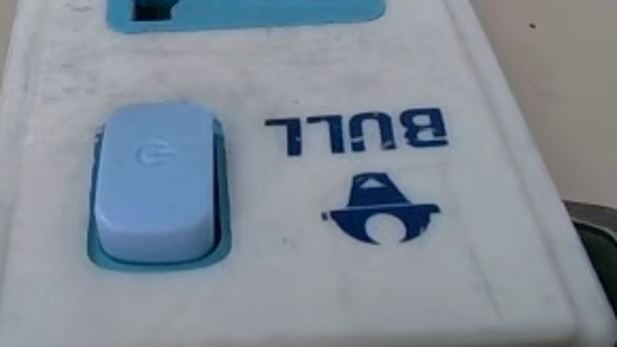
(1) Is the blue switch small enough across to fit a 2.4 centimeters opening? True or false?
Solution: true
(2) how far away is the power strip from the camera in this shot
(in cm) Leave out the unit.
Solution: 7.1
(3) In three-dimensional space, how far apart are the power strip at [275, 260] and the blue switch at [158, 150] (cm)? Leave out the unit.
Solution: 1.4
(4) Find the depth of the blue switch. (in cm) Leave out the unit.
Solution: 7.5
